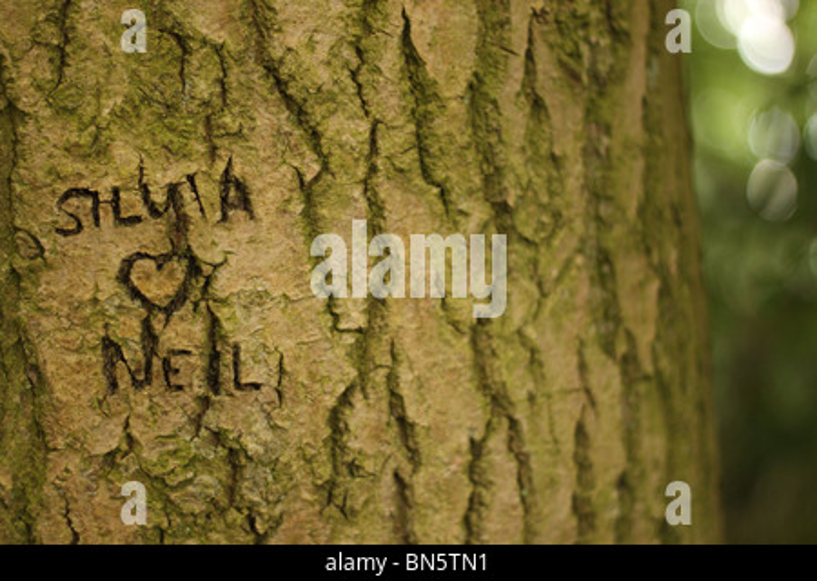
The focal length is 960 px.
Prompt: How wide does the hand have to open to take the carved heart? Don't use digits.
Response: Five centimetres.

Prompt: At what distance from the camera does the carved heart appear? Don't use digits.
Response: Sixty-eight centimetres.

